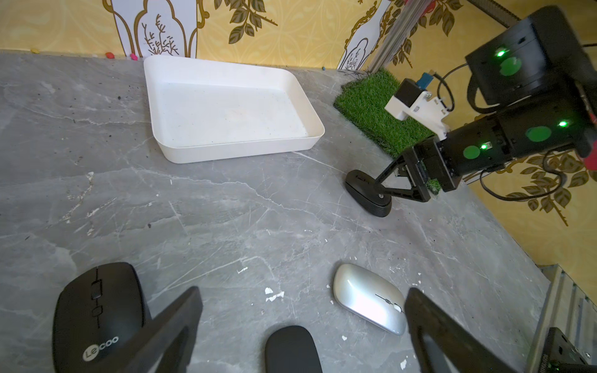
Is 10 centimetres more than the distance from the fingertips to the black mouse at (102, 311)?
No
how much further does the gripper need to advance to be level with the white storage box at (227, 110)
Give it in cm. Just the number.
34.6
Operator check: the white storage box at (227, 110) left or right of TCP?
left
